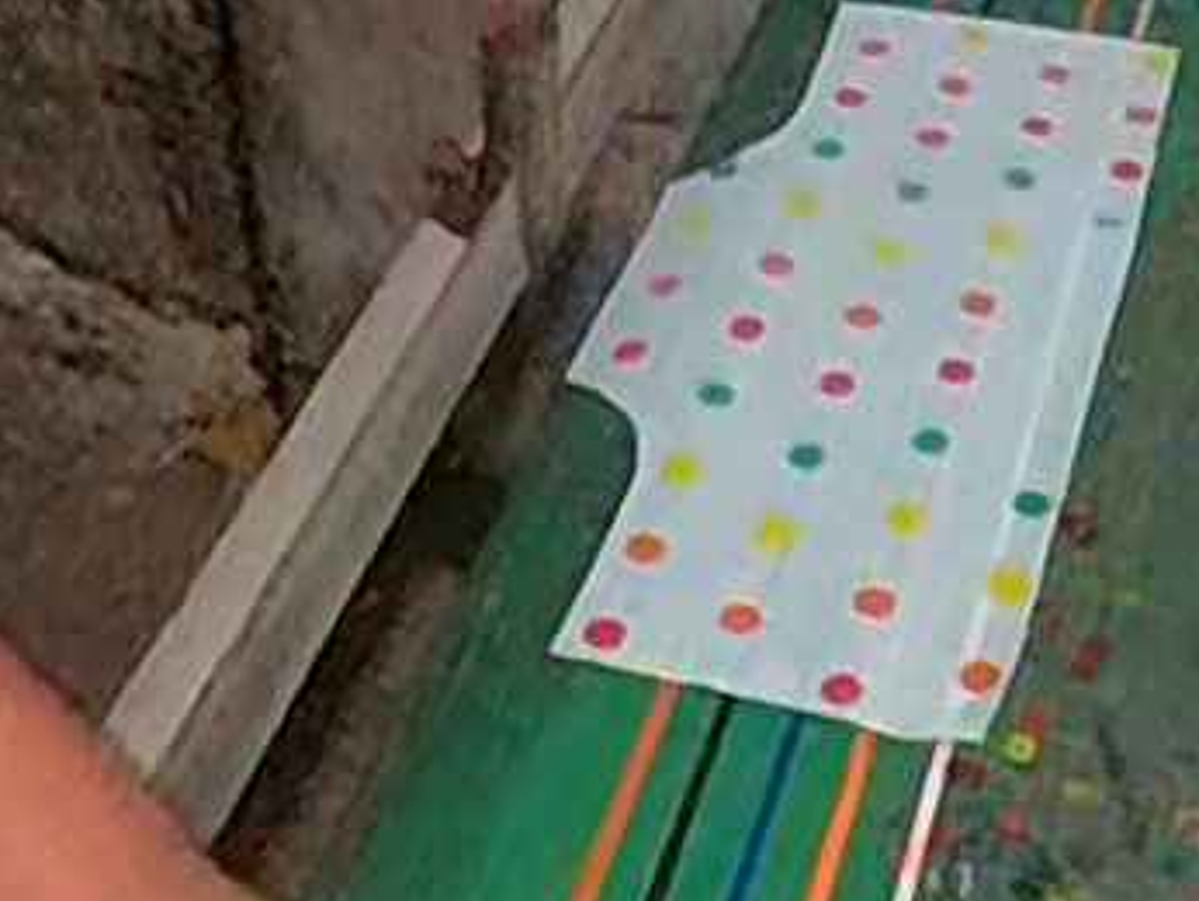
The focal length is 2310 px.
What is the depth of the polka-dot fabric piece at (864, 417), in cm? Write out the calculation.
Edges: (925, 7), (752, 702)
True size ≈ 19.1 cm
Size in the image = √((925 − 752)² + (702 − 7)²) = 716 px
Depth = focal length × true size / size in the image = 2310 × 19.1 / 716 = 61.6 cm
